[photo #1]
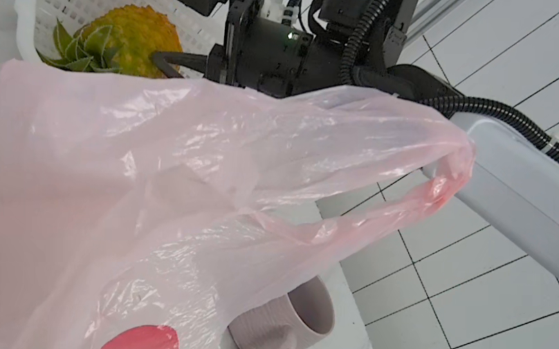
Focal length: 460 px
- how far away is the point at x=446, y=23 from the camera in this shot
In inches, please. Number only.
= 35.1
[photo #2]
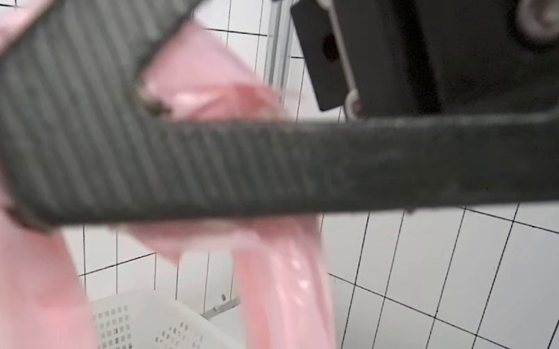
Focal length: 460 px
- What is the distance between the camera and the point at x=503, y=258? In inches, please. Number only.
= 27.4
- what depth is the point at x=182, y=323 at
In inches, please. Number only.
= 24.1
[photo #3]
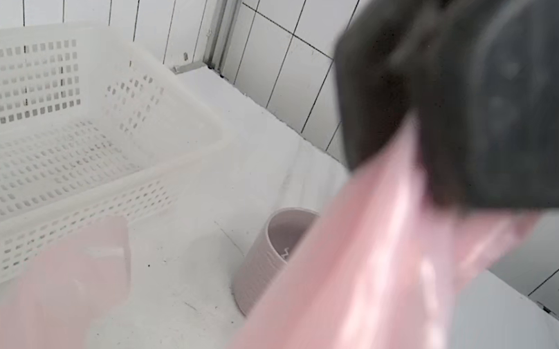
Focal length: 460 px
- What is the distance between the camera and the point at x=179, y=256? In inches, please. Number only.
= 19.3
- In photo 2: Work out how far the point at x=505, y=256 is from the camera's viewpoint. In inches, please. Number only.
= 27.4
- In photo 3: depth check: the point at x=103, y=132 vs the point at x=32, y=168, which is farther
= point at x=103, y=132
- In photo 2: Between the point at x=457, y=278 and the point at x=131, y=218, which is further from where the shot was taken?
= point at x=457, y=278
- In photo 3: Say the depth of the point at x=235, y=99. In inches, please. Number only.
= 31.3
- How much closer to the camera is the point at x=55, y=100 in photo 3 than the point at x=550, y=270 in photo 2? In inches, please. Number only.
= 3.7
